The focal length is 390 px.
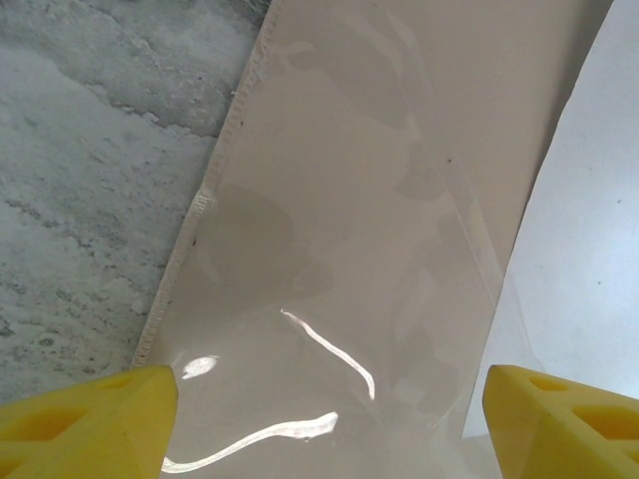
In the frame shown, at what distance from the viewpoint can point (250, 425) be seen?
0.121 meters

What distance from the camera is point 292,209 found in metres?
0.110

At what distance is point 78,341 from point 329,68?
9.5cm

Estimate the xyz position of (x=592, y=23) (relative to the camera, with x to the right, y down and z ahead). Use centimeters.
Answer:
(10.1, -8.1, 14.5)

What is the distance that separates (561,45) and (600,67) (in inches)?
1.01

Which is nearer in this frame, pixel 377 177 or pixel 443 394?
pixel 377 177

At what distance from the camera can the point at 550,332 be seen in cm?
18.1

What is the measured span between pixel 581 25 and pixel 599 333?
148 millimetres

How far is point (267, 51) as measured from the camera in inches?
3.85

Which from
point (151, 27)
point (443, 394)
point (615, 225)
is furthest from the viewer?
point (615, 225)

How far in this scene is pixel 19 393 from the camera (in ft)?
0.299

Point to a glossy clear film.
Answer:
(329, 299)

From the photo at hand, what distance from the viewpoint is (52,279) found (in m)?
0.089

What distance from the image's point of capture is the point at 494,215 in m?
0.146

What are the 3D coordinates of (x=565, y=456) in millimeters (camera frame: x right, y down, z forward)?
(39, 35, 62)

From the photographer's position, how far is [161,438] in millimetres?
86

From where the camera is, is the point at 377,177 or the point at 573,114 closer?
the point at 377,177
